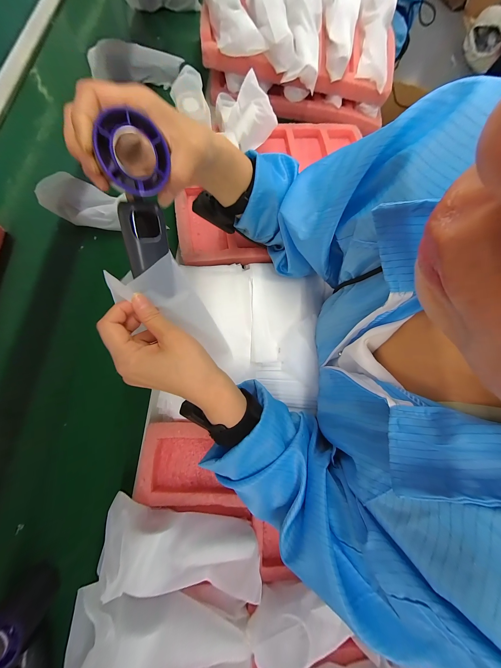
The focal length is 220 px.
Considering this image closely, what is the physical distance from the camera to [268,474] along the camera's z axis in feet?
0.751

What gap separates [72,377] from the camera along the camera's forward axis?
335 millimetres

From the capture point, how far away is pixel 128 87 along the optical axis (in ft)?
0.565

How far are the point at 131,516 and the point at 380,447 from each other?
281mm

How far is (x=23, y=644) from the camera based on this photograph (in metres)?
0.227

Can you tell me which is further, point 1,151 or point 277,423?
point 1,151

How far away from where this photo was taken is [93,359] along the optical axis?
0.352 metres

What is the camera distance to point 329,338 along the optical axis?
301 mm

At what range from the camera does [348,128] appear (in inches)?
20.00

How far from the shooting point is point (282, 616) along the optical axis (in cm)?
23.4

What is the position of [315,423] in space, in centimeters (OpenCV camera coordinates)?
(9.8, 13.3, 32.4)

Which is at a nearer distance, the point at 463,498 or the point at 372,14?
the point at 463,498

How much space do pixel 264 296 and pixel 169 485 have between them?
1.039 ft

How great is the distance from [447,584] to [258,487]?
0.487 feet

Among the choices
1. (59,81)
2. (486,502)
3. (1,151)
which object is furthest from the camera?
(59,81)

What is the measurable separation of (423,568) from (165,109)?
39.5 cm

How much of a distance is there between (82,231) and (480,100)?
535 mm

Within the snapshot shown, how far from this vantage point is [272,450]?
233 mm

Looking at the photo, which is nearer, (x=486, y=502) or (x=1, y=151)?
(x=486, y=502)

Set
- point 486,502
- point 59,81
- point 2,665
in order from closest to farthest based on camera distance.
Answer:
point 486,502, point 2,665, point 59,81

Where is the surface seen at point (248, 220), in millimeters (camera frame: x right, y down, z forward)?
(-3, -174, 331)

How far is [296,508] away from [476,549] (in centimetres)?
14.5

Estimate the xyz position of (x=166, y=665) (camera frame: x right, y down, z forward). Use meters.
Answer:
(-0.081, 0.322, 0.210)
